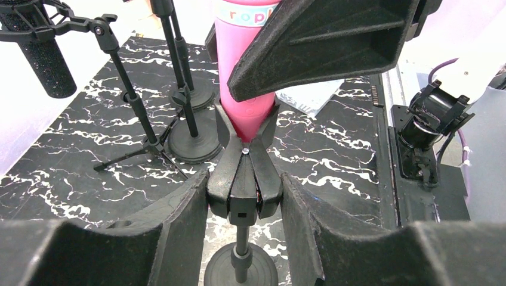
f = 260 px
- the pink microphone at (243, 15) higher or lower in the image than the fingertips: higher
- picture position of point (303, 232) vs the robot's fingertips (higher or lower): lower
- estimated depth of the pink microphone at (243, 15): 0.106 m
